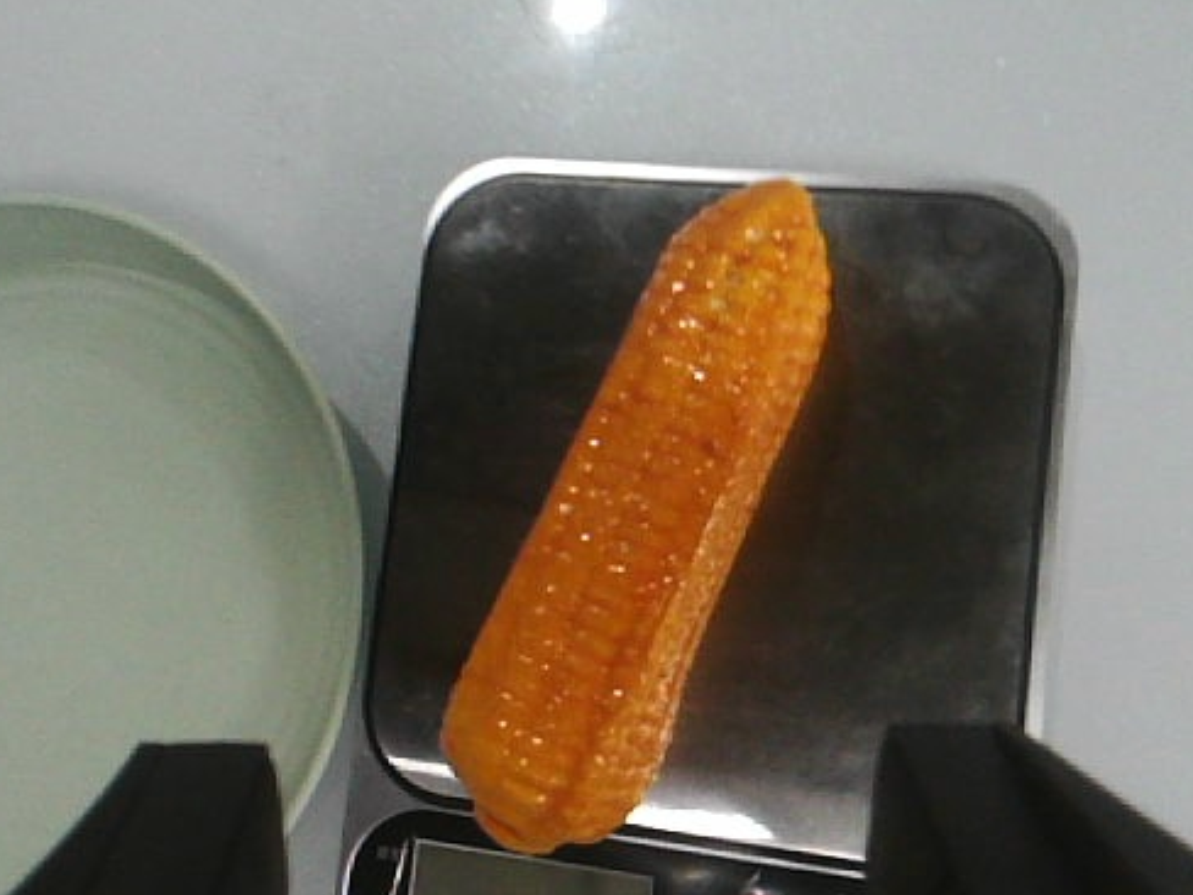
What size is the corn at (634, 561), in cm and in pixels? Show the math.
Actual size ≈ 13.6 cm
Opposite edges: (502, 842), (808, 197)
Size in pixels = √((808 - 502)² + (842 - 197)²) = 714 px
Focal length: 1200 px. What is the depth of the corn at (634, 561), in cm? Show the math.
Distance = focal length × actual size / size in pixels = 1200 × 13.6 / 714 = 22.9 cm
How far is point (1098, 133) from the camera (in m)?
0.29
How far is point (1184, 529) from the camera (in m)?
0.28
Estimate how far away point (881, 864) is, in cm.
11.2
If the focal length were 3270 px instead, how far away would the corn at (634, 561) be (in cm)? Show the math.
Distance = focal length × actual size / size in pixels = 3270 × 13.6 / 714 = 62.3 cm
